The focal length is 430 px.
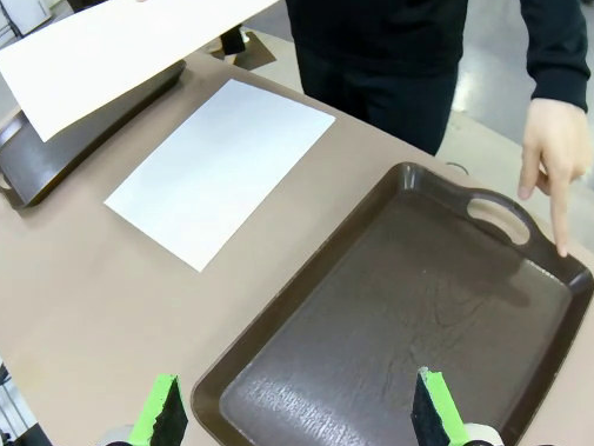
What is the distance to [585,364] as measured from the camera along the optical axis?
373mm

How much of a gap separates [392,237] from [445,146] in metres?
1.401

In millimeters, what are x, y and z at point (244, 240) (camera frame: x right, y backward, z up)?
(-65, -519, -21)

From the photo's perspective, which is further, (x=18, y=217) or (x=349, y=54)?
(x=349, y=54)

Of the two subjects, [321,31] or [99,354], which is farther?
[321,31]

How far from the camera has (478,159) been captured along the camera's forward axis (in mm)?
1679

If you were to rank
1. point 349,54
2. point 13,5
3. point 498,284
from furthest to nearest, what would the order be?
point 13,5 > point 349,54 > point 498,284

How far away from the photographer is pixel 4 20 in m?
3.120

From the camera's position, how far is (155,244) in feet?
1.753

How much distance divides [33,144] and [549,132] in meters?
0.827

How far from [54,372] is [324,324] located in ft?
1.130

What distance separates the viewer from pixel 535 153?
15.28 inches

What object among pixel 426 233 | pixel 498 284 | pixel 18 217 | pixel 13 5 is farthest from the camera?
pixel 13 5

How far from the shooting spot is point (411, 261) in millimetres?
467

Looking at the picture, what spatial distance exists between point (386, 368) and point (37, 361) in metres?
0.437

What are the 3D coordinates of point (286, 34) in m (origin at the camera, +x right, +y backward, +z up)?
(-0.062, -2.370, 1.125)

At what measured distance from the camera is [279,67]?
7.117ft

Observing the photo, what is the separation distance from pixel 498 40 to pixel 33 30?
13.128 ft

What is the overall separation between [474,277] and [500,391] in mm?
132

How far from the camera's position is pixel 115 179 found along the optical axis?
612 mm

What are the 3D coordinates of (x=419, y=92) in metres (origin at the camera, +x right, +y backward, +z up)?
(0.222, -0.732, 0.241)

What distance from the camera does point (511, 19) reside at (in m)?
2.282
